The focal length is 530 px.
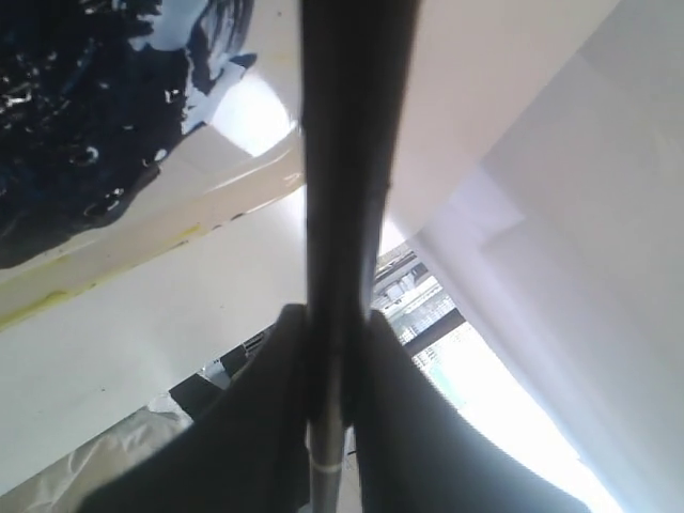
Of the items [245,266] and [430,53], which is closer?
[430,53]

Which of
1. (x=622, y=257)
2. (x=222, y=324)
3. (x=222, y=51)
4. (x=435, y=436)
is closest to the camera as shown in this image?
(x=435, y=436)

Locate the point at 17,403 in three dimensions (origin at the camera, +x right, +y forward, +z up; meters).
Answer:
(-0.169, 0.278, -0.091)

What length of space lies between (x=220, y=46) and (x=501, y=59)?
0.787ft

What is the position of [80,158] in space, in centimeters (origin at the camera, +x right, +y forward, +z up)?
(-7.5, 15.3, 2.1)

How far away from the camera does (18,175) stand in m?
0.142

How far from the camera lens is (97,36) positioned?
12.2cm

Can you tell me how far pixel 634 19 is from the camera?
42.5cm

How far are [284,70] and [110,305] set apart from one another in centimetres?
14.7

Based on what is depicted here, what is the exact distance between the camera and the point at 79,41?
0.120 metres

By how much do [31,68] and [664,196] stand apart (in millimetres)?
500

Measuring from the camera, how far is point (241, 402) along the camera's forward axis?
0.262 feet

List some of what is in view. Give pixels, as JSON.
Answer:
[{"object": "brush", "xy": [348, 160]}]

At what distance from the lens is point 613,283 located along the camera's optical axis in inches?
21.62

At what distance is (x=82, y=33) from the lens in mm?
119

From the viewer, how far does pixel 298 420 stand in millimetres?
94

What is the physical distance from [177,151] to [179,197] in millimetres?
32

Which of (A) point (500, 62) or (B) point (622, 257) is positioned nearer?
(A) point (500, 62)
